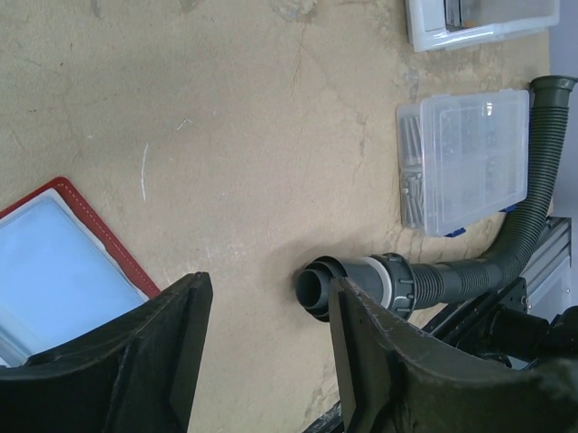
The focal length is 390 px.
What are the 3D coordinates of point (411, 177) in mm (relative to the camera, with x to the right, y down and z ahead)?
(124, -40, 392)

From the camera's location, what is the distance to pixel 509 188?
0.458m

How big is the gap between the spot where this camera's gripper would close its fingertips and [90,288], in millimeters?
139

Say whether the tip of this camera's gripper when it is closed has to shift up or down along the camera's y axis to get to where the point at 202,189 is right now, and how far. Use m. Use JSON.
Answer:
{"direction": "up", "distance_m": 0.044}

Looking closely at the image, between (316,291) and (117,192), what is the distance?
6.23 inches

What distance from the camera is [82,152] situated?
226 mm

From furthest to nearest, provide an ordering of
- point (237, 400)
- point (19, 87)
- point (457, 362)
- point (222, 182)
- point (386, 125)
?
point (386, 125), point (237, 400), point (222, 182), point (19, 87), point (457, 362)

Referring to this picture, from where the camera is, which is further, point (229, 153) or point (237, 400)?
point (237, 400)

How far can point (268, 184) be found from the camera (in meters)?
0.307

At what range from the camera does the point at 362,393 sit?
87 millimetres

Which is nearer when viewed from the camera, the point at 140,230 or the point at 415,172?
the point at 140,230

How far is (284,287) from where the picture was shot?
12.93 inches

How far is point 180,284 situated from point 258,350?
214 millimetres

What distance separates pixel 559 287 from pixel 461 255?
35.9cm

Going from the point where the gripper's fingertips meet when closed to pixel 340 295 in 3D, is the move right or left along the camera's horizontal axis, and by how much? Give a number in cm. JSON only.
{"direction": "right", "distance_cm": 2.4}

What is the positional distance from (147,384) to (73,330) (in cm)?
17.9

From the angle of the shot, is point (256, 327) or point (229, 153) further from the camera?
point (256, 327)

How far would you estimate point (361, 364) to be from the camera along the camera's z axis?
0.088 metres

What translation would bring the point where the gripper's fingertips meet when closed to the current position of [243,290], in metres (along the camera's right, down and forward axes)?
(-0.028, 0.032, 0.155)

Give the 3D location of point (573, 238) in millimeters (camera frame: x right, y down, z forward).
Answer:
(526, 41, 710)

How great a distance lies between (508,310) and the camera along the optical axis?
0.535 meters

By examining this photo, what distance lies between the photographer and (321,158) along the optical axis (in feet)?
1.107

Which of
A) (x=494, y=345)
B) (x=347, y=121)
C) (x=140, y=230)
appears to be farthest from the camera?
(x=494, y=345)

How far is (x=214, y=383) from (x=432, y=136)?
0.292 meters

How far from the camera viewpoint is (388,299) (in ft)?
1.064

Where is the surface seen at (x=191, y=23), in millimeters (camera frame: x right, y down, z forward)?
(-65, -128, 256)

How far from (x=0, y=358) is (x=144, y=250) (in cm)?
9.5
